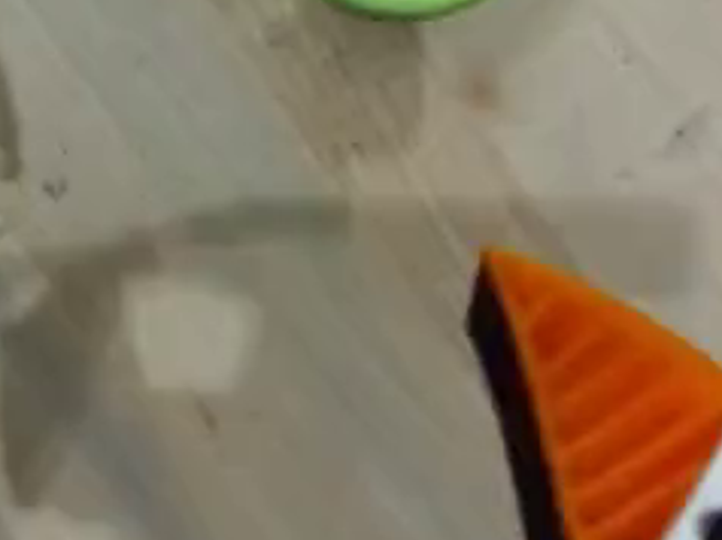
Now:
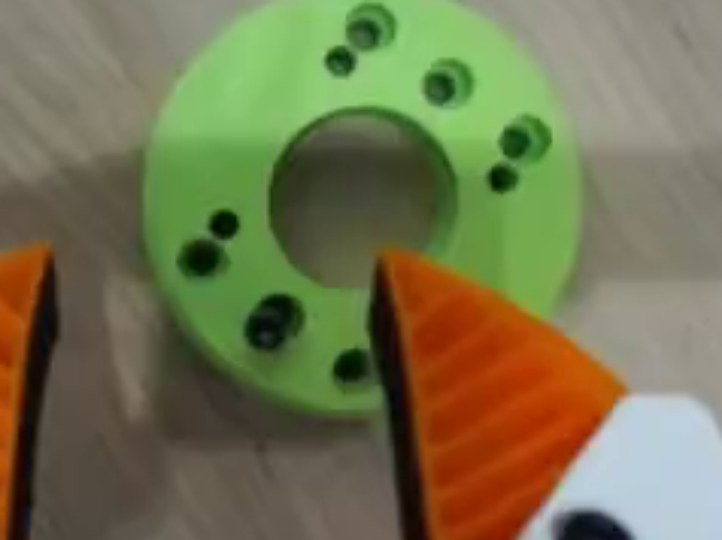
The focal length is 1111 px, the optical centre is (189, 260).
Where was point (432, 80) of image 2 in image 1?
out of view
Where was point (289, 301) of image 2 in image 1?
out of view
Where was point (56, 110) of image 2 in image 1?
out of view
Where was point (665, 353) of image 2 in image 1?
out of view
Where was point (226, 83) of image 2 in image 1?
out of view
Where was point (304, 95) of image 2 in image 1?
out of view
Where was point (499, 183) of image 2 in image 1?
out of view
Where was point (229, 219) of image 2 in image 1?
out of view
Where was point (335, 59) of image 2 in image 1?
out of view
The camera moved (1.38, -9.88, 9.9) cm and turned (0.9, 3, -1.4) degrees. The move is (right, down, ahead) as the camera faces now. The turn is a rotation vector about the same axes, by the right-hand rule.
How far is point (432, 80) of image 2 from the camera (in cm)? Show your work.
Same point in image 1: out of view, so can't triangulate
Depth ≈ 22.9 cm
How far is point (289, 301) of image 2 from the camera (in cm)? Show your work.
Same point in image 1: out of view, so can't triangulate
Depth ≈ 22.6 cm
